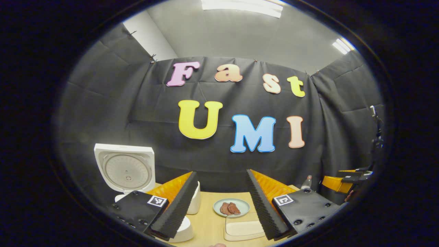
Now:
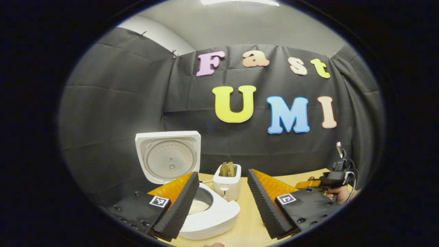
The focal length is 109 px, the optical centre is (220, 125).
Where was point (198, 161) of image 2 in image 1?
[153, 175]
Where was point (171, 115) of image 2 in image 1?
[137, 124]
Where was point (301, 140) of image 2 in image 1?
[265, 159]
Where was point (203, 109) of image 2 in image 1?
[167, 121]
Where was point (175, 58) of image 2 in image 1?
[152, 64]
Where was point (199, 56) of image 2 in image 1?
[175, 64]
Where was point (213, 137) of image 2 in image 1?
[175, 151]
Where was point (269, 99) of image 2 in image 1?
[234, 117]
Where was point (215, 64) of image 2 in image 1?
[187, 75]
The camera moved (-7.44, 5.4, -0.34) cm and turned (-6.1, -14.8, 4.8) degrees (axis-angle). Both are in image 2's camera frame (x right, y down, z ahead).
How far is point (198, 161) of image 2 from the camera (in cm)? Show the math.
Same point in image 1: (153, 175)
Lens distortion: too large to triangulate
Depth ≈ 45.4 cm
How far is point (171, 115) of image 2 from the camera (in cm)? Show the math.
Same point in image 1: (137, 124)
Lens distortion: too large to triangulate
Depth ≈ 97.7 cm
